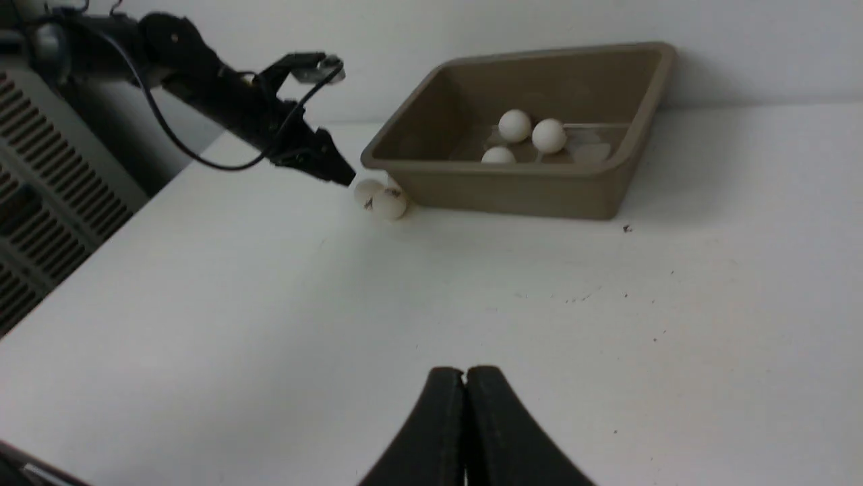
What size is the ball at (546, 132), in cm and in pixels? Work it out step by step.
Real span ≈ 3.8 cm
Opposite edges: (542, 121), (554, 152)
Span in pixels = √((554 - 542)² + (152 - 121)²) = 33 px
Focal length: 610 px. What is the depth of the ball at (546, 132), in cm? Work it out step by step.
Distance from the camera = focal length × real span / span in pixels = 610 × 3.8 / 33 = 70.2 cm
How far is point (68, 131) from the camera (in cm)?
104.9
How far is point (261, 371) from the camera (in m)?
0.617
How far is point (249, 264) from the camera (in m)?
0.761
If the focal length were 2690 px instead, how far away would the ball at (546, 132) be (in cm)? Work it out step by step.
Distance from the camera = focal length × real span / span in pixels = 2690 × 3.8 / 33 = 309.8 cm
